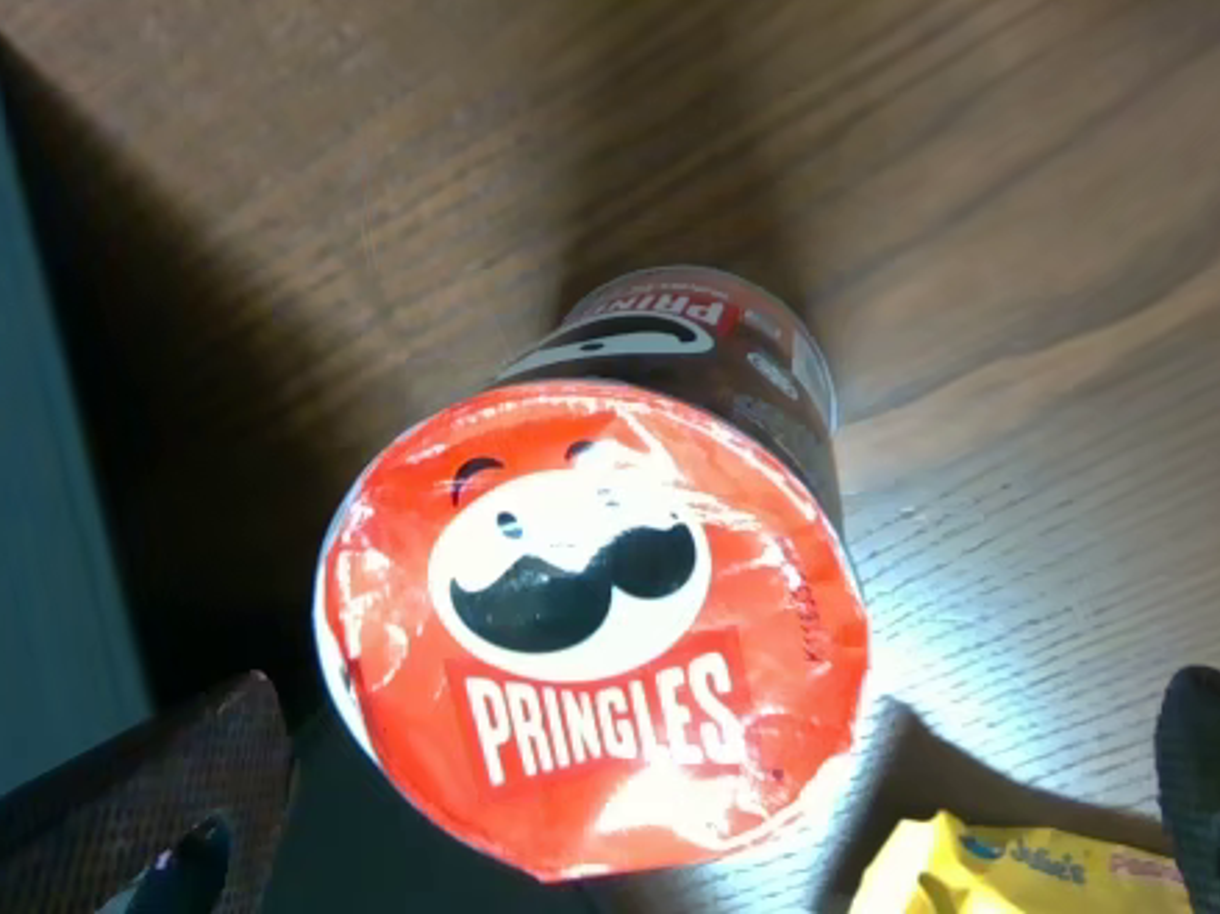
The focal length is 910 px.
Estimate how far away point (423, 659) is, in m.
0.113
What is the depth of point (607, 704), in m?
0.112
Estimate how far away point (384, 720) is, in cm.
11.5
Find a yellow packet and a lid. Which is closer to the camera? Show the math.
Yellow packet: at (949, 868), depth ≈ 21.1 cm
Lid: at (590, 612), depth ≈ 10.9 cm
Comparison: 10.9 < 21.1
Closer: lid
